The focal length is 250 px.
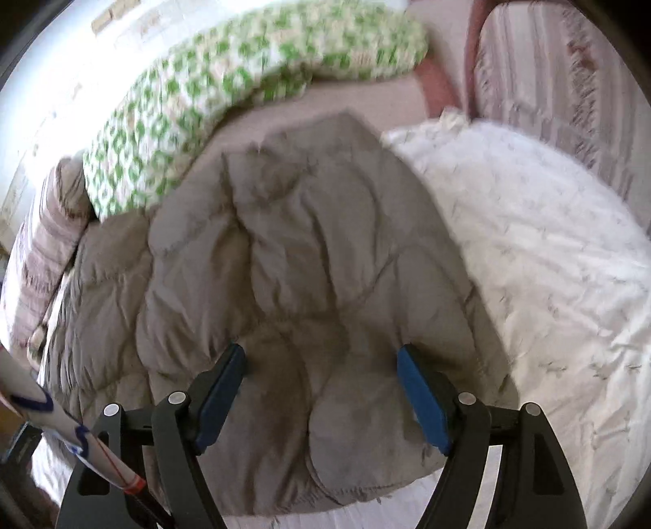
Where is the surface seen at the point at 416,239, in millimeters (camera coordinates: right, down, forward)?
(52, -23, 131)

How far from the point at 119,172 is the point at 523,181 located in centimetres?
63.9

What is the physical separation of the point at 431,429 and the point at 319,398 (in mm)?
60

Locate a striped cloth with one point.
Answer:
[570, 81]

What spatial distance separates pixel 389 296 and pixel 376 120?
388 millimetres

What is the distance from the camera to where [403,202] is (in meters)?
0.142

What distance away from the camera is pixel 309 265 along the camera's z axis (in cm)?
14.4

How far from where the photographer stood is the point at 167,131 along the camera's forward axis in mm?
276

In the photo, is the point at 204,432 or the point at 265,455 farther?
the point at 265,455

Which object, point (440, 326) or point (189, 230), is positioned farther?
point (189, 230)

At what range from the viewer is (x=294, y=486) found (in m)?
0.092

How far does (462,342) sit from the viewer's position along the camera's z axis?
0.100m

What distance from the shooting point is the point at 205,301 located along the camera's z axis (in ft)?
0.448

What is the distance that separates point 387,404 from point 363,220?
10.4 centimetres

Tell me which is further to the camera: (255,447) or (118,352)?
(118,352)

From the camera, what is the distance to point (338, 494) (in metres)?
0.089

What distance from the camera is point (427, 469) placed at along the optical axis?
0.275ft

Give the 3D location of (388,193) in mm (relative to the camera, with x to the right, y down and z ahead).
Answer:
(42, -55, 148)
